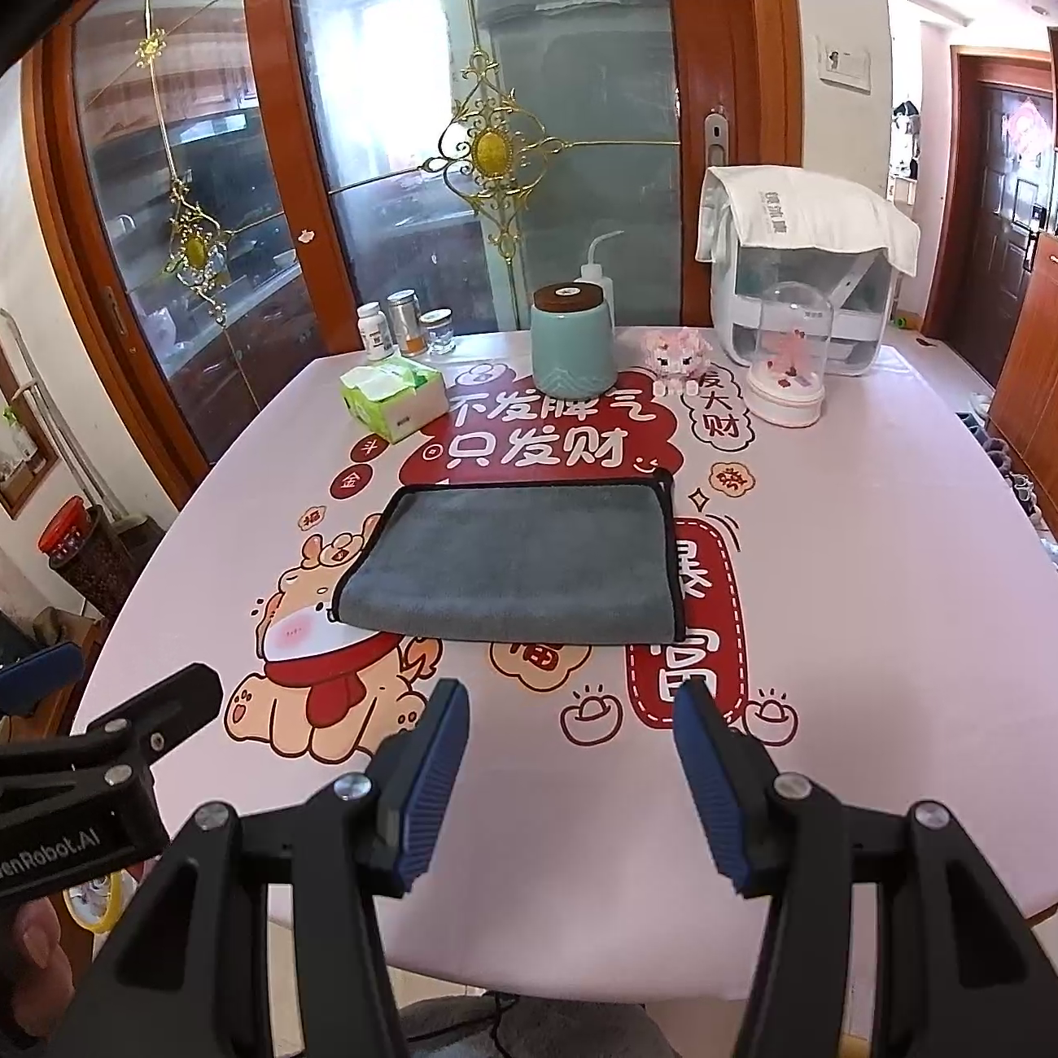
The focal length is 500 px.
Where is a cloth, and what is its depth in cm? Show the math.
Position in the image: (479, 563)
Opposite edges: (349, 569), (676, 560)
Apparent size = √((676 - 349)² + (569 - 560)²) = 327 px
Physical size ≈ 29.7 cm
Depth = focal length · physical size / apparent size = 500 · 29.7 / 327 = 45.4 cm
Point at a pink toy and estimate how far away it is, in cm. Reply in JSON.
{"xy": [679, 361], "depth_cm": 59.0}
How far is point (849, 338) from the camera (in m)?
0.590
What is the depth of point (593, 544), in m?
0.448
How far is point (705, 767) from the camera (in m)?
0.096
